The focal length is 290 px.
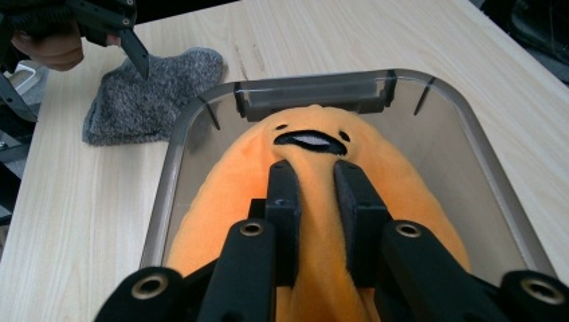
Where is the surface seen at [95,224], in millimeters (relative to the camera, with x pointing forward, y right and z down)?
(279, -182, 61)

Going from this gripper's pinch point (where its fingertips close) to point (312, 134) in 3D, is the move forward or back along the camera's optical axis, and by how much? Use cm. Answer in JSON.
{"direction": "forward", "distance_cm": 2.4}

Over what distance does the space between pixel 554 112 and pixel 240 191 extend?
1.192 ft

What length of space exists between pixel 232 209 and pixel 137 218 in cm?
21.3

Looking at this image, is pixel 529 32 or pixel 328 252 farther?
pixel 529 32

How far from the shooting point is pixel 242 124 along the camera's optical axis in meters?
0.19

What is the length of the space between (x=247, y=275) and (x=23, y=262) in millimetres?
320

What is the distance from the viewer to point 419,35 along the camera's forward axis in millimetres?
386

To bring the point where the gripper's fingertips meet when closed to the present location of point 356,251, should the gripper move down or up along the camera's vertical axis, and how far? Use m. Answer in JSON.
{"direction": "down", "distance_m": 0.018}

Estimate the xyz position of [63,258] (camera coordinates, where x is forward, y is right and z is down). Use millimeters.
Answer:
(264, -201, 89)

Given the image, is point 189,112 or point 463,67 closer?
point 189,112

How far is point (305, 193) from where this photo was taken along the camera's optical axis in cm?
9.4

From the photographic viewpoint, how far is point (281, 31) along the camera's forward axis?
413 millimetres

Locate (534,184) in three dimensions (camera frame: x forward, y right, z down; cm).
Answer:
(26.5, 23.0, 2.2)

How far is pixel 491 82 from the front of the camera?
33.4cm

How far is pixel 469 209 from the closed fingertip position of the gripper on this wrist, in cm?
8.6

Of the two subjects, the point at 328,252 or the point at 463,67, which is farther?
the point at 463,67

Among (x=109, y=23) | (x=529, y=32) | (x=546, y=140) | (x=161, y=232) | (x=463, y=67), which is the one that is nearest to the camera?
(x=161, y=232)

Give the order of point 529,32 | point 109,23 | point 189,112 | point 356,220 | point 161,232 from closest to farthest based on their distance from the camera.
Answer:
point 356,220 < point 161,232 < point 189,112 < point 109,23 < point 529,32

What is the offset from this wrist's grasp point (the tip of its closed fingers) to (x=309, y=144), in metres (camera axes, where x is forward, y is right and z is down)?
(0.016, 0.002, -0.014)

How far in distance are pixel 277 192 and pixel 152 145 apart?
0.925ft

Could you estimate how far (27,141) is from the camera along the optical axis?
1183 mm

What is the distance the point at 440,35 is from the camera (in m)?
0.38

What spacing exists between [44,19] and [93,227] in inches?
7.37

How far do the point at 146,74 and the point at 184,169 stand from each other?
6.21 inches

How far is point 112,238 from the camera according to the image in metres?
0.27

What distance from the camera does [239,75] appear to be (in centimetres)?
37.1
